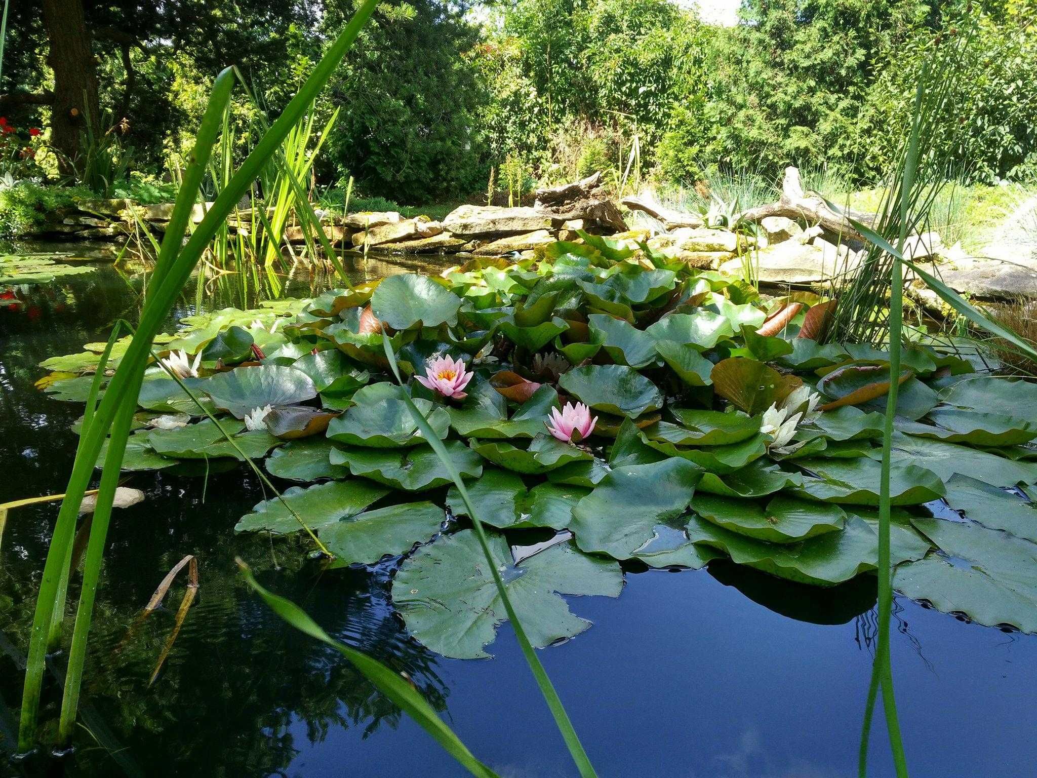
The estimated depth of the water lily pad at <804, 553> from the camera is 90.5 cm.
